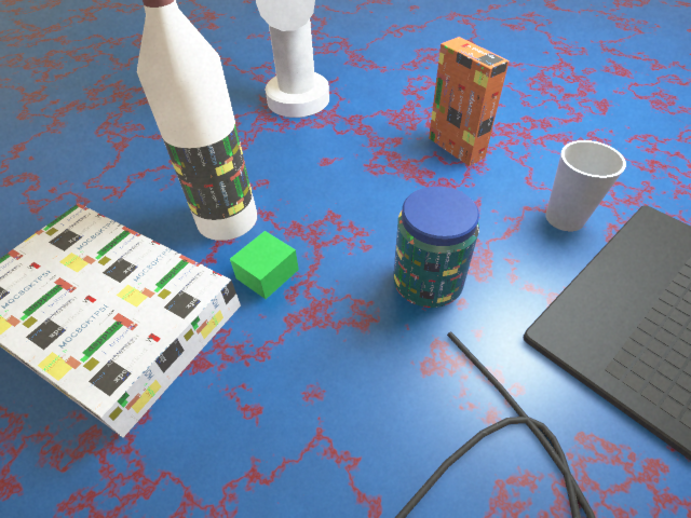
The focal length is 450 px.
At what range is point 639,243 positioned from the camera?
598 mm

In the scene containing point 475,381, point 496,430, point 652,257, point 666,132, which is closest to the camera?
point 496,430

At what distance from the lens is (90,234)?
57.9 centimetres

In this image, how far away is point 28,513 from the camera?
419mm

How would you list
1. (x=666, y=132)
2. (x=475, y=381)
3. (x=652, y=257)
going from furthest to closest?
(x=666, y=132) → (x=652, y=257) → (x=475, y=381)

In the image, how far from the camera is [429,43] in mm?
1021

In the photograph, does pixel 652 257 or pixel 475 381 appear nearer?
pixel 475 381

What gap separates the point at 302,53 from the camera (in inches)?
30.56

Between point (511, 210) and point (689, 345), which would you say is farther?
point (511, 210)

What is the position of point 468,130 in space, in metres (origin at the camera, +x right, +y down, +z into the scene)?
(0.187, -0.197, 0.695)

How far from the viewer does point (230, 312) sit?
549mm

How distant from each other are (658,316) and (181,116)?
581 millimetres

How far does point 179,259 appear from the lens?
0.55 m

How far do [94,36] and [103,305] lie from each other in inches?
35.58

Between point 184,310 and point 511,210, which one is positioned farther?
point 511,210

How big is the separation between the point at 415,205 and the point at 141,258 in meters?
0.33

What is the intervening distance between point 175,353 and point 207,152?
9.09 inches

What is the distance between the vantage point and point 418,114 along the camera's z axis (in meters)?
0.83

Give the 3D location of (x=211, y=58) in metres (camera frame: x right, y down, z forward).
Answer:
(-0.142, -0.212, 0.480)

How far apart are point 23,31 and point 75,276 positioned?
963mm

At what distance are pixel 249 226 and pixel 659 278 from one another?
535mm

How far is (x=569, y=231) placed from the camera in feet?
2.07

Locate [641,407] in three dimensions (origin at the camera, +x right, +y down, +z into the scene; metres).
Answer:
(0.297, 0.149, 0.455)
